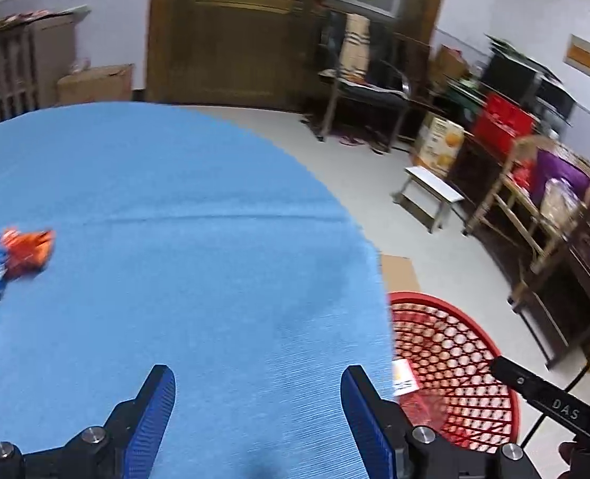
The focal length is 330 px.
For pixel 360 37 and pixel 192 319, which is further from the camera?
pixel 360 37

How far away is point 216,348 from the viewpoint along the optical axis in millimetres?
201

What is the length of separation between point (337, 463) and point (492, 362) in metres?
0.16

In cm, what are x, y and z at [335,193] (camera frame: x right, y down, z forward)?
(21.0, -24.2, 167.2)

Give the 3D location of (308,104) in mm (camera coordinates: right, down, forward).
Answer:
(142, -1160, 2619)

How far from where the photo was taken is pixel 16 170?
31.3cm

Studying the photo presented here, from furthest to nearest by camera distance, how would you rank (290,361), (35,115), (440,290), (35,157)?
(440,290) → (35,115) → (35,157) → (290,361)

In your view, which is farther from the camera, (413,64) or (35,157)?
(413,64)

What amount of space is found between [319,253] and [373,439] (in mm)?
227

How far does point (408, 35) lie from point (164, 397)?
2993mm

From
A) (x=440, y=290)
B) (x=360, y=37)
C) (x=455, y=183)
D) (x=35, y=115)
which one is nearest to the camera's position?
(x=35, y=115)

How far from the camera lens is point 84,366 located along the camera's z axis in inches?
6.45

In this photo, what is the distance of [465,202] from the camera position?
1.81 m

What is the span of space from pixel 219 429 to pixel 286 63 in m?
2.66

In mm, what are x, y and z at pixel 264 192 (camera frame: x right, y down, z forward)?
(-33, -52, 359)

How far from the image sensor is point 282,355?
20.8 centimetres

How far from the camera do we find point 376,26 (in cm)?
213.1

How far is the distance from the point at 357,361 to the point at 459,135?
2243 mm

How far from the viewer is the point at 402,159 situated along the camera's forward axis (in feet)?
7.73

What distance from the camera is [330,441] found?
167 millimetres

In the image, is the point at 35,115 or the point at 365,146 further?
the point at 365,146

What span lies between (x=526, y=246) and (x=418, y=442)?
6.237 feet

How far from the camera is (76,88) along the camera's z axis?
5.159 ft
